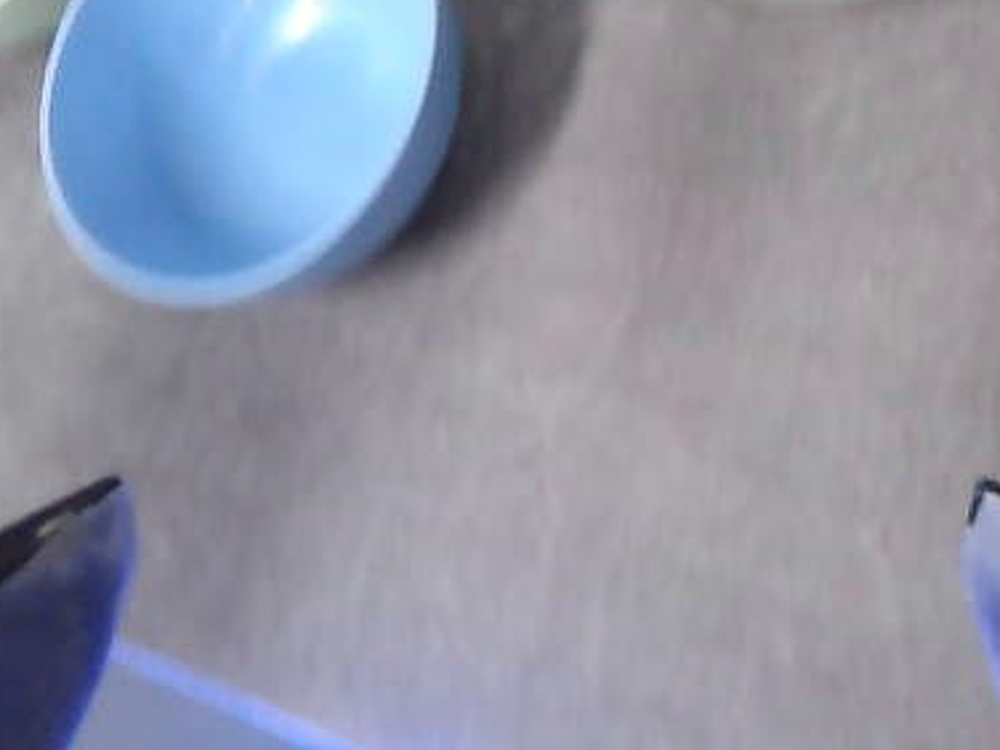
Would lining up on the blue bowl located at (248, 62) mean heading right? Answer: no
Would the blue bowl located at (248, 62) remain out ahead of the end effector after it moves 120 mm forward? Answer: yes
